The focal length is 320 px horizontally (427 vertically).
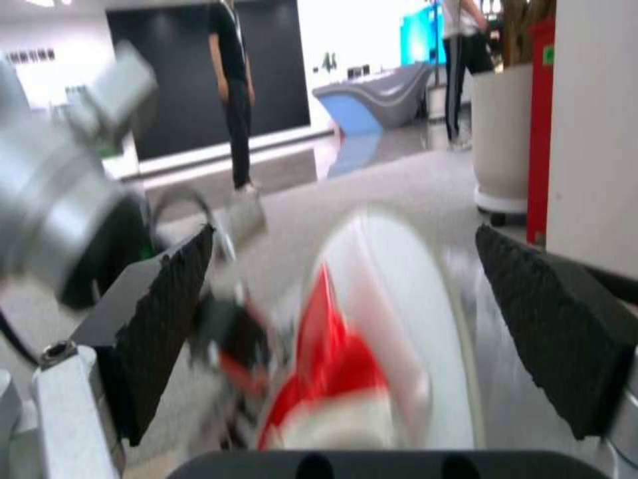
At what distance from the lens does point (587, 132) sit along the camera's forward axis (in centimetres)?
91.2

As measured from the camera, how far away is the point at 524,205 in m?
1.446

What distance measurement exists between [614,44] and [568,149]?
0.224 metres

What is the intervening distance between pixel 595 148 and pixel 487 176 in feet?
2.103

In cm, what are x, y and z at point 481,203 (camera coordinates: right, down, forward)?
(80.1, -13.6, 159.5)

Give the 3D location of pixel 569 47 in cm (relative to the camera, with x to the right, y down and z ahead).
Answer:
(71.3, -41.2, 91.6)

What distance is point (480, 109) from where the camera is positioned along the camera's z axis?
1461 millimetres

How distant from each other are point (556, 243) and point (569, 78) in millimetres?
382

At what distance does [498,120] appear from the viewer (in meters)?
1.420

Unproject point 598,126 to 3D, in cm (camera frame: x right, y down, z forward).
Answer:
(76.7, -23.5, 88.3)

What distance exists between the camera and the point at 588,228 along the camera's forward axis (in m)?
0.955

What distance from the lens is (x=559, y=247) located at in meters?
1.039

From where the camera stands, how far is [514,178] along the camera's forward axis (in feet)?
4.735

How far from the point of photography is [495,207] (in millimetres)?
1542

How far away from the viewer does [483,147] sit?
4.968 feet

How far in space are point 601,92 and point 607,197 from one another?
217 mm
